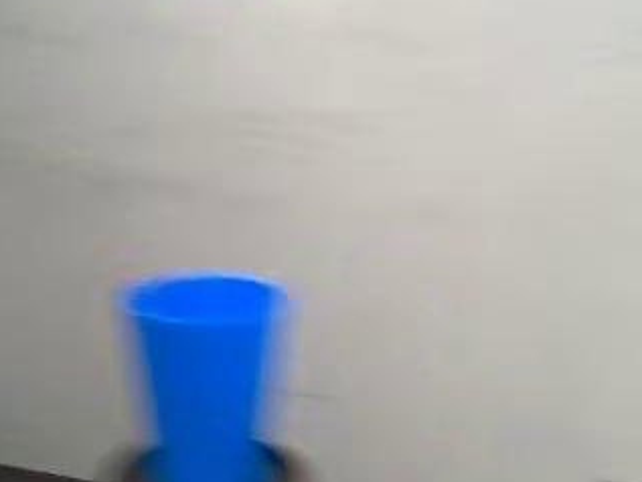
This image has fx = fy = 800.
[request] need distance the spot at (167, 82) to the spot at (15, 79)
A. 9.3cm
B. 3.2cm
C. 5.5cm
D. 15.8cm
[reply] D
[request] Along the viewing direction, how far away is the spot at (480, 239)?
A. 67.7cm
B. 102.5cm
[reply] A
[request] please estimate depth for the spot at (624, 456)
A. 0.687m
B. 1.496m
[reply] A
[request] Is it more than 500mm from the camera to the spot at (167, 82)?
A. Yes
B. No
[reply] A
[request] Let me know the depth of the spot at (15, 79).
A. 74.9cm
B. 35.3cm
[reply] A
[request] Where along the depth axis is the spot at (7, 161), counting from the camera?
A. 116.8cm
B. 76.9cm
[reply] B
